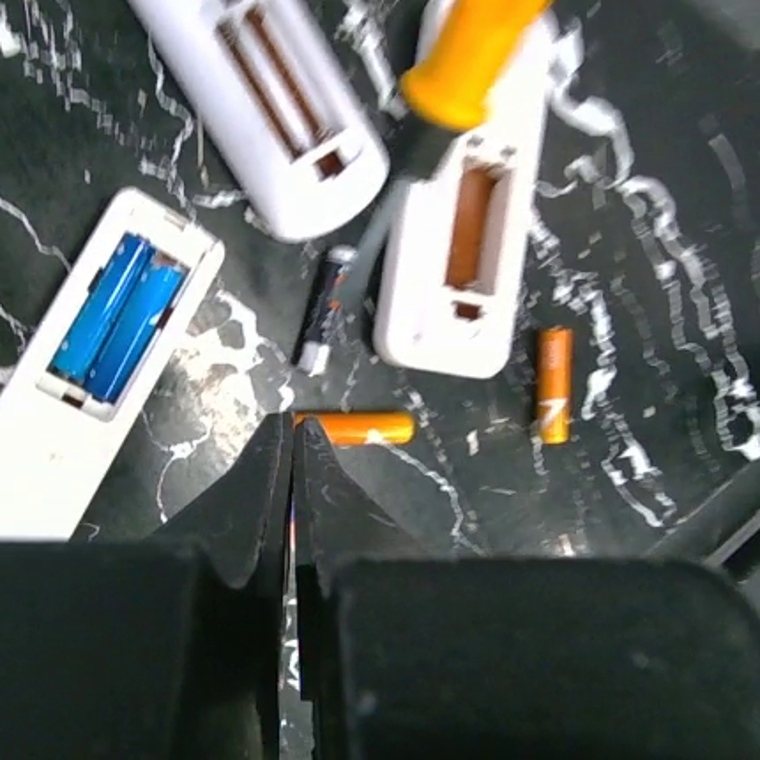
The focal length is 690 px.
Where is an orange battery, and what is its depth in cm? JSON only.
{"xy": [554, 345], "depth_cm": 25.9}
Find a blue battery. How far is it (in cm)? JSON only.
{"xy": [75, 357], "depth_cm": 18.9}
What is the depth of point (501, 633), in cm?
3.1
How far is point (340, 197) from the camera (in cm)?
21.5
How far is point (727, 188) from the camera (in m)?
0.296
